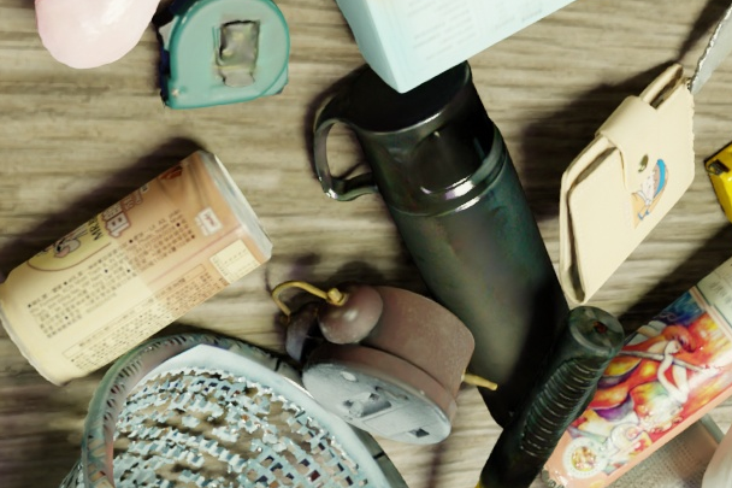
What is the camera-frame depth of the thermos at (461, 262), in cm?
58.4
